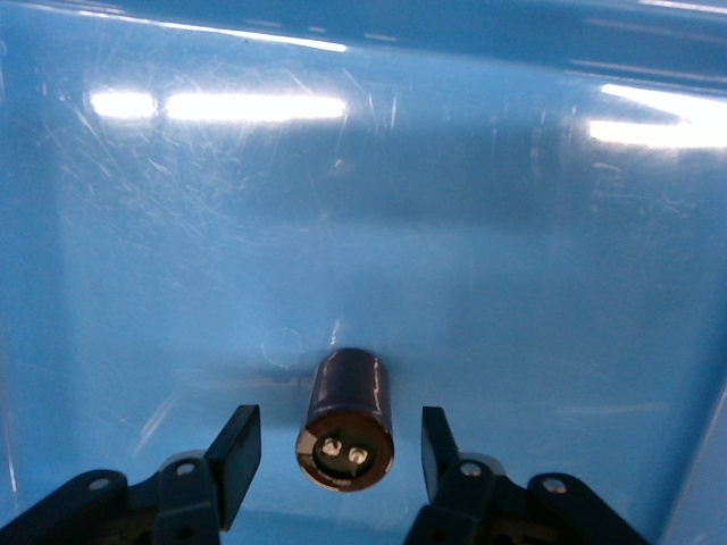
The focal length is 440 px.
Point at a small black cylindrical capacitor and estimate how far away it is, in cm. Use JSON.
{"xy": [344, 449], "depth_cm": 13.2}
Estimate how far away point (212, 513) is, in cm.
8.9
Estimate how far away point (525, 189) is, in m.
0.150
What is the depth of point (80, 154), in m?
0.149
